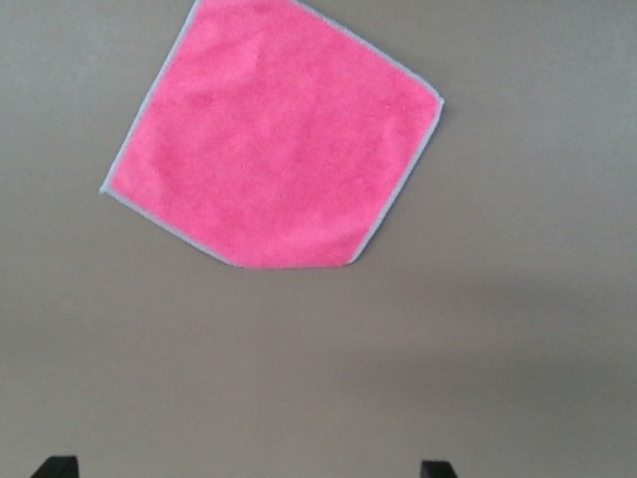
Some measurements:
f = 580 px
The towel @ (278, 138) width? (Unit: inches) about 9.5 inches
